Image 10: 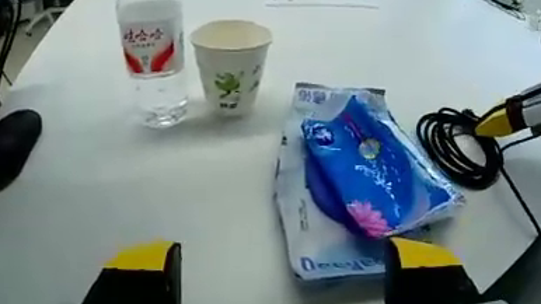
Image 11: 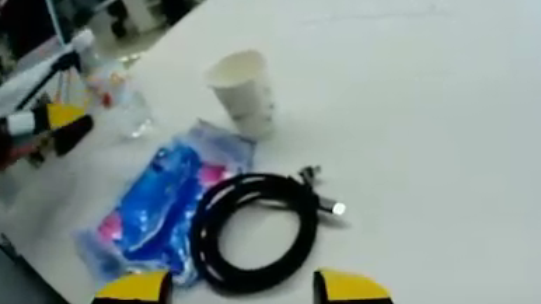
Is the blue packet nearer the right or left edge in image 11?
left
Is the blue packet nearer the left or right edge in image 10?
right
